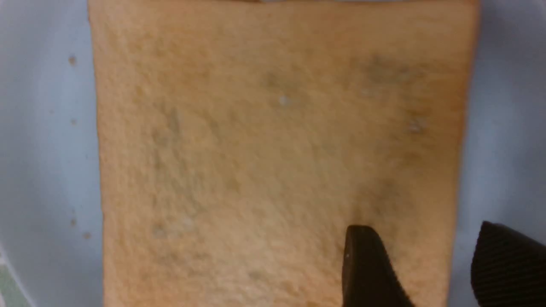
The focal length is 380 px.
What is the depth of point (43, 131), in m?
0.134
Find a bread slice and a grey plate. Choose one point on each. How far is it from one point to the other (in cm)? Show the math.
Bread slice: at (281, 105), depth ≈ 11.3 cm
Grey plate: at (50, 205), depth ≈ 13.8 cm
Offset in the image plane ≈ 8.8 cm
Depth offset = 13.8 - 11.3 = 2.5 cm
Straight-line distance = √(offset in the image plane² + depth offset²) = √(8.8² + 2.5²) = 9.1 cm
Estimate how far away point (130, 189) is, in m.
0.120
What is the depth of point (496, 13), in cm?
11.3
